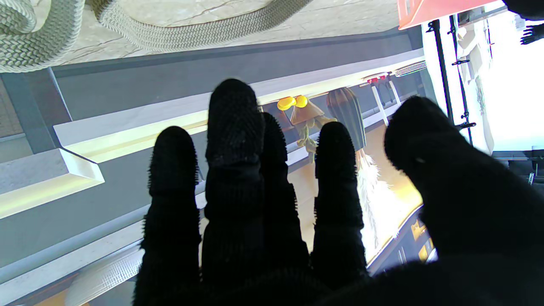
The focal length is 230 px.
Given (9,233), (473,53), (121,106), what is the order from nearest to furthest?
(9,233) < (121,106) < (473,53)

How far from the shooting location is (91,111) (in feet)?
1.161

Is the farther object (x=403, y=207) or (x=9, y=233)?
(x=403, y=207)

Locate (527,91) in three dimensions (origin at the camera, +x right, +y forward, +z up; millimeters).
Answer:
(3000, 2661, 721)

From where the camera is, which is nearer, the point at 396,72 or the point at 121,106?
the point at 121,106

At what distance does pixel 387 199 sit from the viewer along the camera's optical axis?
0.744 m

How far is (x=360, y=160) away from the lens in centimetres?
68.7

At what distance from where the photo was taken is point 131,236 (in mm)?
358

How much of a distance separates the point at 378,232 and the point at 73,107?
77.3cm

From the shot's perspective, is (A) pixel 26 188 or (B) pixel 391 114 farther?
(B) pixel 391 114

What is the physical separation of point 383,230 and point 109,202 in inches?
28.06

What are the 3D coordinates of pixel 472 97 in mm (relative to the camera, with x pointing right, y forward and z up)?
(1600, 1831, 439)

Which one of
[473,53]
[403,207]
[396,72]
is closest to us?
[403,207]

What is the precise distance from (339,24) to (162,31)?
0.435 metres

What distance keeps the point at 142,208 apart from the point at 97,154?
10.6 centimetres

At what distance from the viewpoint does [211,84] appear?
461mm

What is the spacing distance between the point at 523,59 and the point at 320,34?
3344 mm

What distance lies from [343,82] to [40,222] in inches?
28.10

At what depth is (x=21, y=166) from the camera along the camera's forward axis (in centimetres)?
30.3

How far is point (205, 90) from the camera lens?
0.452 metres

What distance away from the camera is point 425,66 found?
3.321 feet

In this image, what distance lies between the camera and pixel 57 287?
305 mm

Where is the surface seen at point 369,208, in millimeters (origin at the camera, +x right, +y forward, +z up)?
(287, 684, -165)
